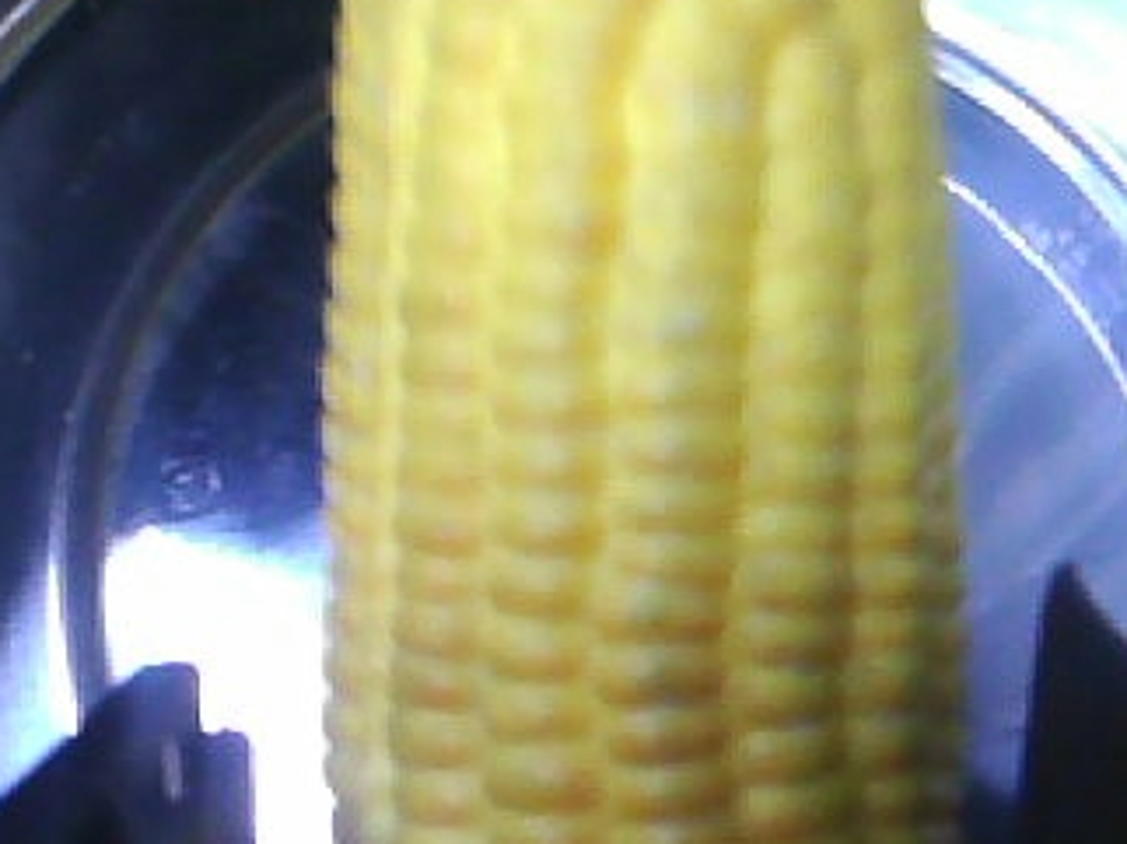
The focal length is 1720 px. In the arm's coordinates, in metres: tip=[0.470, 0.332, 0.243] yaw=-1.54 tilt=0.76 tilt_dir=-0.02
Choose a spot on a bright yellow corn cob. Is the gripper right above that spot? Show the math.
Bright yellow corn cob: at (652, 688)
Spot straight below the gripper: (642, 772)
Offset right in the image ~ 0.000 m
Offset up in the image ~ 0.003 m
Image right, in the arm's axes = (cos(yaw), sin(yaw)) = (cos(-1.54), sin(-1.54)) = (0.031, -1.000)
Image up, in the arm's axes = (-sin(yaw), cos(yaw)) = (1.000, 0.031)
Move = offset right * image right + offset up * image up = 0.000 * (0.031, -1.000) + 0.003 * (1.000, 0.031) = (0.003, 0.000) m
Goal = tip + move = (0.470, 0.332) + (0.003, 0.000) = (0.473, 0.332) m
Length of the move = sqrt(0.003**2 + 0.000**2) = 0.003 m
Lined up (within 0.02 m)? 0.003 < 0.02, so yes
